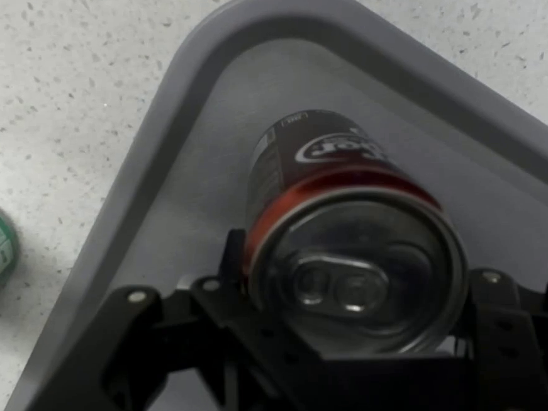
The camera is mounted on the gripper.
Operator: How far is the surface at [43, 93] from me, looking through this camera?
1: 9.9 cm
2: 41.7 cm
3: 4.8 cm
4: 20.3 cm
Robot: 4: 20.3 cm
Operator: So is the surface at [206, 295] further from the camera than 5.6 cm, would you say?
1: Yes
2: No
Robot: 1: Yes
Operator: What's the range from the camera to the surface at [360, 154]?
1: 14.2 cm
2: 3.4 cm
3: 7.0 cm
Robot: 1: 14.2 cm
